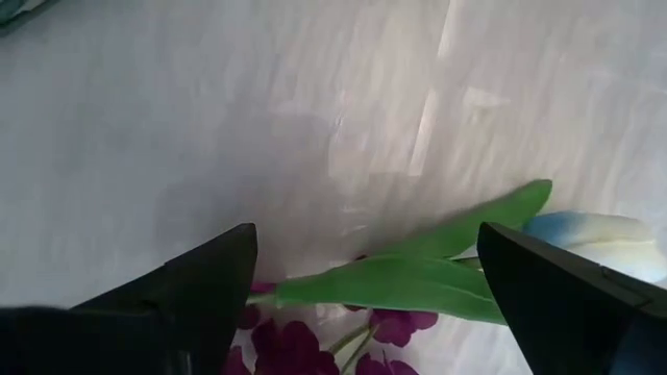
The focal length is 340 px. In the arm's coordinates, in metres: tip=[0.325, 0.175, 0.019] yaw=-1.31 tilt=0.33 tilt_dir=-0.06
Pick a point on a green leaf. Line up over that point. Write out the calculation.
Green leaf: pixel (418, 280)
Going straight down, the gripper lands at: (354, 232)
Offset right in the image ≈ 0.018 m
Offset up in the image ≈ -0.013 m
Image right, in the arm's axes = (cos(yaw), sin(yaw)) = (cos(-1.31), sin(-1.31)) = (0.258, -0.966)
Image up, in the arm's axes = (-sin(yaw), cos(yaw)) = (0.966, 0.258)
Move = offset right × image right + offset up × image up = 0.018 × (0.258, -0.966) + (-0.013) × (0.966, 0.258) = (-0.008, -0.021) m
Target = tip + move = (0.325, 0.175) + (-0.008, -0.021) = (0.317, 0.154) m
Length of the move = √((-0.008)² + (-0.021)²) = 0.022 m
Already lined up (within 0.02 m)? 0.022 ≥ 0.02, so no
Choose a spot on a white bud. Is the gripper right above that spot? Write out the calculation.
White bud: pixel (594, 234)
Going straight down, the gripper lands at: (354, 232)
Offset right in the image ≈ 0.083 m
Offset up in the image ≈ 0.002 m
Image right, in the arm's axes = (cos(yaw), sin(yaw)) = (cos(-1.31), sin(-1.31)) = (0.258, -0.966)
Image up, in the arm's axes = (-sin(yaw), cos(yaw)) = (0.966, 0.258)
Move = offset right × image right + offset up × image up = 0.083 × (0.258, -0.966) + 0.002 × (0.966, 0.258) = (0.023, -0.080) m
Target = tip + move = (0.325, 0.175) + (0.023, -0.080) = (0.348, 0.095) m
Length of the move = √(0.023² + (-0.080)²) = 0.083 m
Lined up (within 0.02 m)? 0.083 ≥ 0.02, so no
